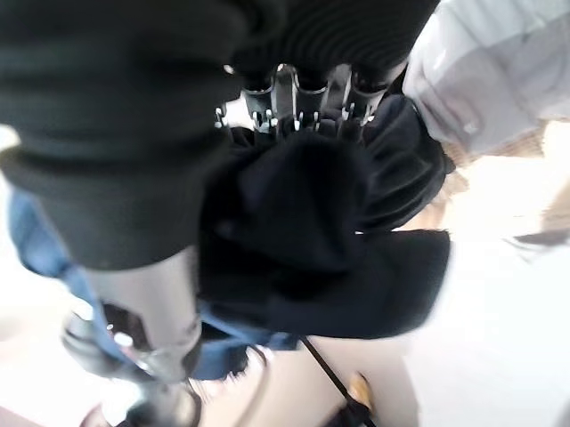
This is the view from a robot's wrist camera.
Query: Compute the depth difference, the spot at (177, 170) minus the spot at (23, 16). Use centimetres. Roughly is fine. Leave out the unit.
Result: 2
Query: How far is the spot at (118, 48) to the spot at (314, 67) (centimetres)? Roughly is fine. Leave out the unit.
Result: 5
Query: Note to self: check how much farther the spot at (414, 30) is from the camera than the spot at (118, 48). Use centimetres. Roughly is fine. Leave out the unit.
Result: 3
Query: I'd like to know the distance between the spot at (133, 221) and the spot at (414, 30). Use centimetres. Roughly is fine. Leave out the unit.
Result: 8
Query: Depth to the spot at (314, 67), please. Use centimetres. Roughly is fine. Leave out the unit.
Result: 8
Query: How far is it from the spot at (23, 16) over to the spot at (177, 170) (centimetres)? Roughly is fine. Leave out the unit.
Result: 3
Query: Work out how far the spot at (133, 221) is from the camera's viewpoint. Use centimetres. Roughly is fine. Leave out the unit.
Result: 6
